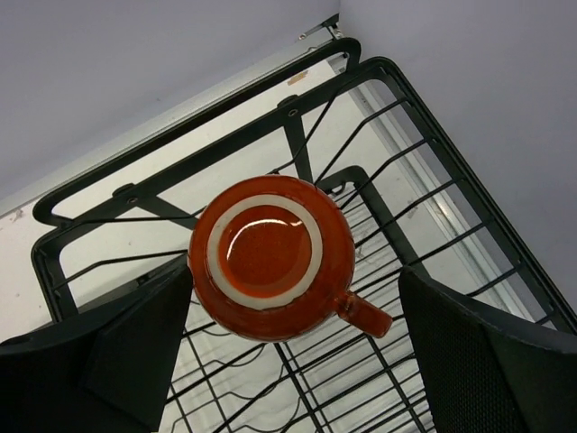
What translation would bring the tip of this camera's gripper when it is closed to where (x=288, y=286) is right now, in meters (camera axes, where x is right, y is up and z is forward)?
(-0.002, -0.009, 0.000)

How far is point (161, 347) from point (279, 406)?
0.946ft

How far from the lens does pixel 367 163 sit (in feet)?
1.406

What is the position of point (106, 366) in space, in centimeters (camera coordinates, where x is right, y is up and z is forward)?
(-4.4, -3.4, 8.3)

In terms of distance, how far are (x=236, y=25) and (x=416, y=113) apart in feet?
1.082

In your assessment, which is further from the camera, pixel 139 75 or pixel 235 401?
pixel 139 75

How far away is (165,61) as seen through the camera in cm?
41.1

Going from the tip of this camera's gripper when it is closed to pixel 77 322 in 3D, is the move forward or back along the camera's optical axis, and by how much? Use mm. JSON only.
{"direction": "back", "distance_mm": 66}

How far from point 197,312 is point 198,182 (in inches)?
6.14

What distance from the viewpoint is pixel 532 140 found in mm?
290

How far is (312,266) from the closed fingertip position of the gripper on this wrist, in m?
0.008

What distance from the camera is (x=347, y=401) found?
359mm

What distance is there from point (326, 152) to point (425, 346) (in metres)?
0.344

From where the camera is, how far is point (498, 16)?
0.264 m

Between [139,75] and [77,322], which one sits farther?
[139,75]

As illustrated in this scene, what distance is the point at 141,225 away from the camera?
431 mm

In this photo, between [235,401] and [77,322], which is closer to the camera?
[77,322]

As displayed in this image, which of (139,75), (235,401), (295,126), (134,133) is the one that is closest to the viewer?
(295,126)

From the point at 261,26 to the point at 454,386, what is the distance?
0.456 m

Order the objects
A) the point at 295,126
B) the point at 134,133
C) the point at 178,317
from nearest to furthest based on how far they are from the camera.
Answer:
the point at 178,317, the point at 295,126, the point at 134,133

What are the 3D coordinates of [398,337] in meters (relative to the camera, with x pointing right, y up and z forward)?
(0.107, -0.121, 0.371)

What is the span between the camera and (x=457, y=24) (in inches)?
11.96

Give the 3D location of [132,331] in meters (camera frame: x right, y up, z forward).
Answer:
(-0.044, -0.030, 0.095)

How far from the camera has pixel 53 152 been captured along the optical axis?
44.6 cm

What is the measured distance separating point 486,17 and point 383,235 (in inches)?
8.55

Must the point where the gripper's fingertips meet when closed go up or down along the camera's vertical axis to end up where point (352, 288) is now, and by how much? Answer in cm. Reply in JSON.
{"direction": "down", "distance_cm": 5.4}

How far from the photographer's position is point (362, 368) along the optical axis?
366mm
